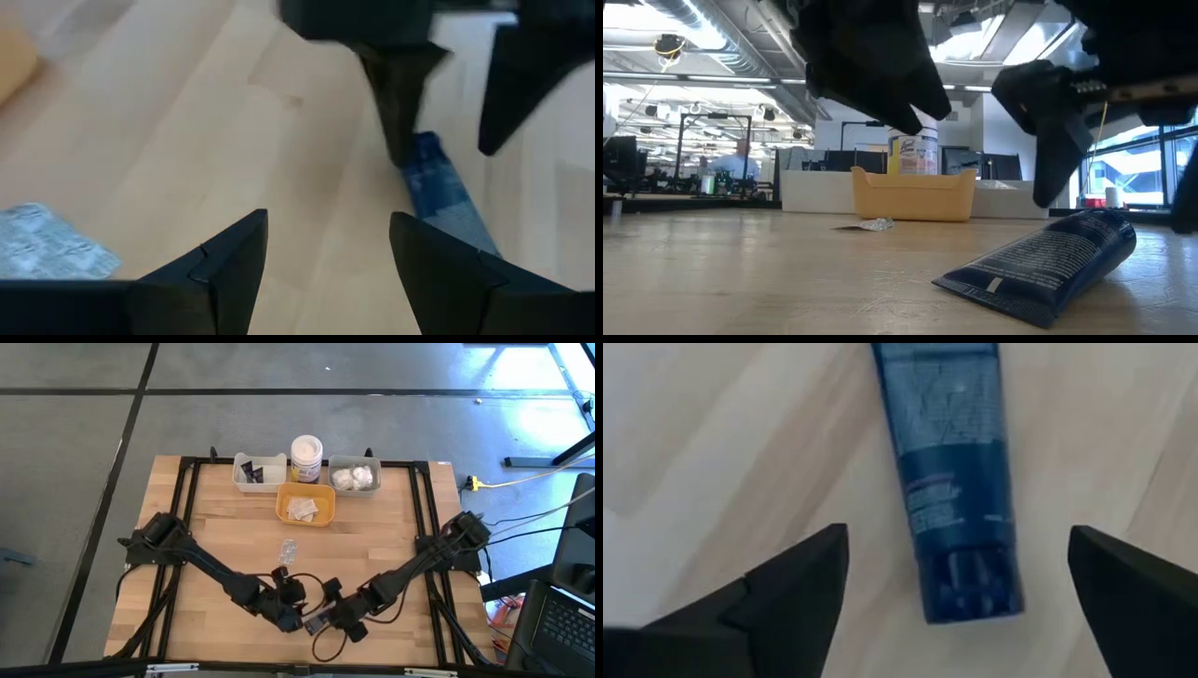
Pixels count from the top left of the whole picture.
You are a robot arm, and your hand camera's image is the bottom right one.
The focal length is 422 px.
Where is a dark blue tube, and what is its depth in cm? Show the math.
Location: (946, 448)
Edge pixels: (899, 475), (1007, 464)
Span in pixels = √((1007 - 899)² + (475 - 464)²) = 109 px
Real span ≈ 3.4 cm
Distance from the camera = focal length · real span / span in pixels = 422 · 3.4 / 109 = 13.2 cm
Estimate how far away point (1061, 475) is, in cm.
14.8
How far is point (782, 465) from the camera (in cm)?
13.6
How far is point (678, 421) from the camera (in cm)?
13.5
